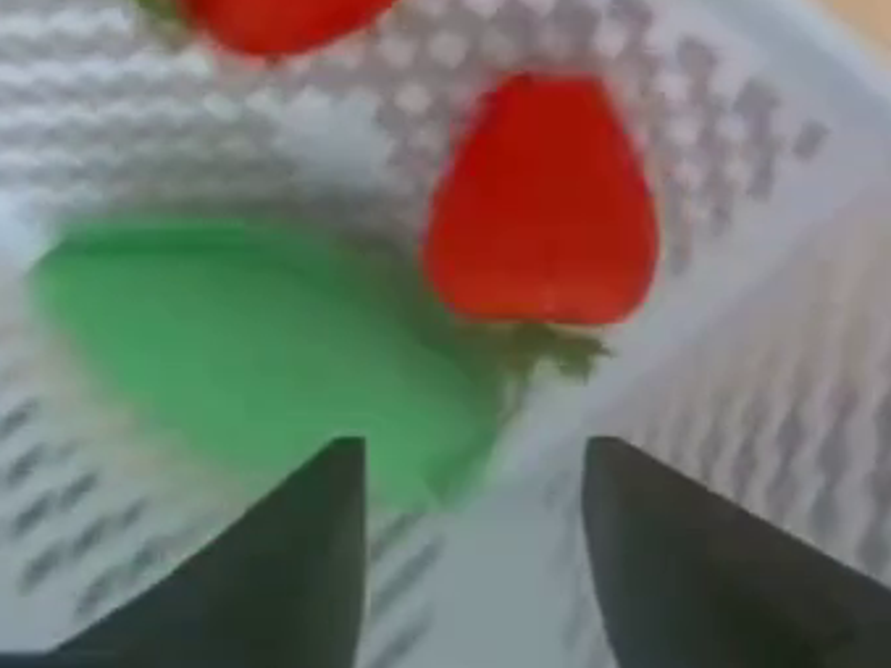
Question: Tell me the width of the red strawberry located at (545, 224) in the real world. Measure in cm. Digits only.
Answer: 3.6

